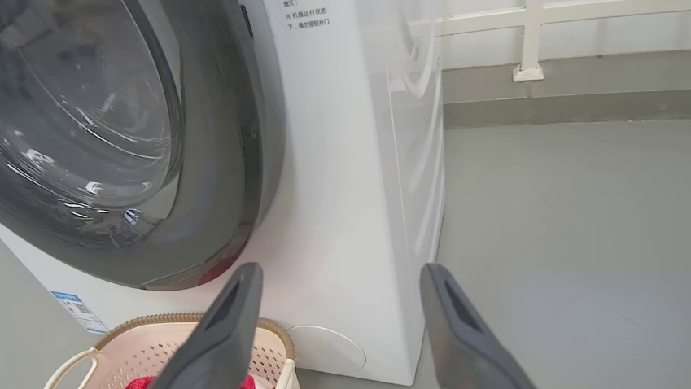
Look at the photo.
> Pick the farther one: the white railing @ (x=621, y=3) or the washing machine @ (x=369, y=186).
the white railing
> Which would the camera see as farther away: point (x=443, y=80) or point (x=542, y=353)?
point (x=443, y=80)
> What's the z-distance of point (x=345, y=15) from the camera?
0.238 metres
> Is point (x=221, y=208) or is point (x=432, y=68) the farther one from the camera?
point (x=432, y=68)
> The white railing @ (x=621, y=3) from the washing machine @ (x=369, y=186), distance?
0.885 metres
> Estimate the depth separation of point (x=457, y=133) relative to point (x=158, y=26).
0.713 metres
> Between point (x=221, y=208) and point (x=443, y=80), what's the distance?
0.830 metres
